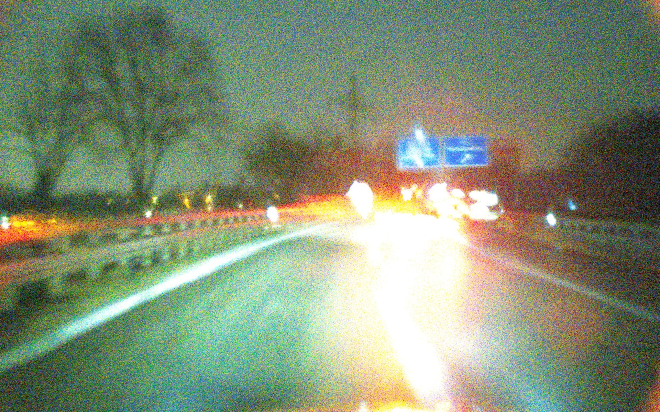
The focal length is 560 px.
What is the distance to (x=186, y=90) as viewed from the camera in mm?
24375

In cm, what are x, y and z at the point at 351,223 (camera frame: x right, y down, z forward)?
(176, 221, 6202)

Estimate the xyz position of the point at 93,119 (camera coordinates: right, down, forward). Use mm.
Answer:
(-9194, -3033, 21121)

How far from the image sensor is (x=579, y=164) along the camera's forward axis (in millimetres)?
28601

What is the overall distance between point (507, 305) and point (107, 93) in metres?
19.0

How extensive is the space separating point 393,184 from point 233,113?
38770 millimetres

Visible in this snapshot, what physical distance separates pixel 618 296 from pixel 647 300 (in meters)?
0.45

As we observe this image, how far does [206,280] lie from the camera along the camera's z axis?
422 inches

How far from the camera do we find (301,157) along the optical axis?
48.7m

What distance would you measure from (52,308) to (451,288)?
6604 millimetres

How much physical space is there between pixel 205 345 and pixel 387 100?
5641cm

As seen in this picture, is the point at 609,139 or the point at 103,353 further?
the point at 609,139

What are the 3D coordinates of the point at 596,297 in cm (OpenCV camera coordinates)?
(454, 158, 967)

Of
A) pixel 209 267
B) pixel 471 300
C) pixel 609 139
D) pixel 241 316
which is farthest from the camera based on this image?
pixel 609 139

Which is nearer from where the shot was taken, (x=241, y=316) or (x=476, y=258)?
(x=241, y=316)

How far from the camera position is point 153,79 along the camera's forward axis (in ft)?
74.5

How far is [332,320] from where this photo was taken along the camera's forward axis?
739cm

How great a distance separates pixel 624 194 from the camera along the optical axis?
27617 mm

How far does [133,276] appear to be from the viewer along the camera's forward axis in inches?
419

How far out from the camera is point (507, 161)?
192ft

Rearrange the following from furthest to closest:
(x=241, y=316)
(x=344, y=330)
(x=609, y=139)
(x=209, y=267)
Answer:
1. (x=609, y=139)
2. (x=209, y=267)
3. (x=241, y=316)
4. (x=344, y=330)

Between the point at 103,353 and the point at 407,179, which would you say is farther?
the point at 407,179

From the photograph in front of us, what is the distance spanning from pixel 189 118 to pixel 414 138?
3965 cm
